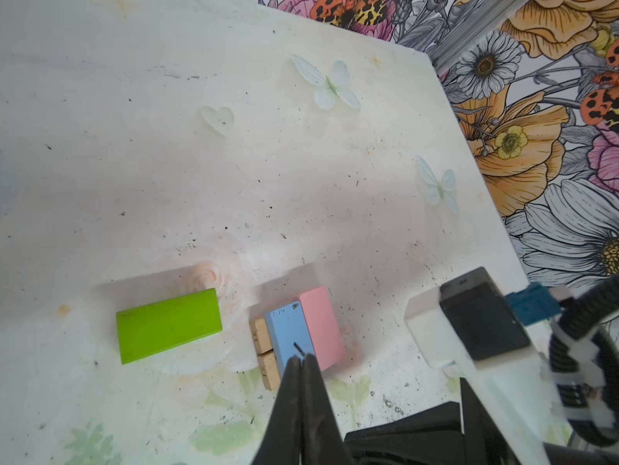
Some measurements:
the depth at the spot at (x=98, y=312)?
17.6 centimeters.

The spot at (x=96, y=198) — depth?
19.2 centimeters.

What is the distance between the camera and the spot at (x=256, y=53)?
31.5 centimeters.

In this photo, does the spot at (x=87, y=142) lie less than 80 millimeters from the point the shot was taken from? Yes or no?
No.

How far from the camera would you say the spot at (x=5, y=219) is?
16.4 centimeters.

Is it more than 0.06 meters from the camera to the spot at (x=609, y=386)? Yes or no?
Yes.

